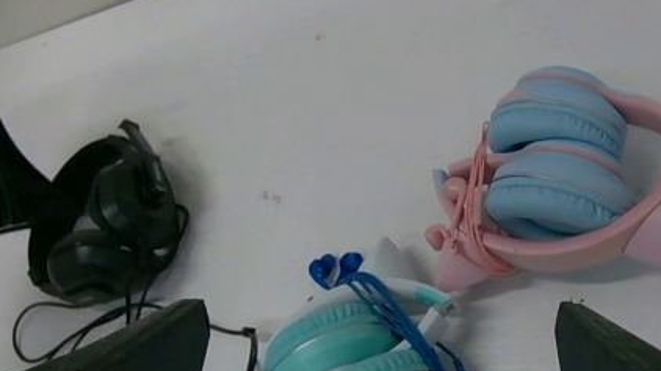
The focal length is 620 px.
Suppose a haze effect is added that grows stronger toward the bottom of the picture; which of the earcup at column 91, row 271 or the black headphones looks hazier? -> the earcup
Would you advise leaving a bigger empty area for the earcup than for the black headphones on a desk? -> no
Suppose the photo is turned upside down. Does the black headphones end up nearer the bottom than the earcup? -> yes
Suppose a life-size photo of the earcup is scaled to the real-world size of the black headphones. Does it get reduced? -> no
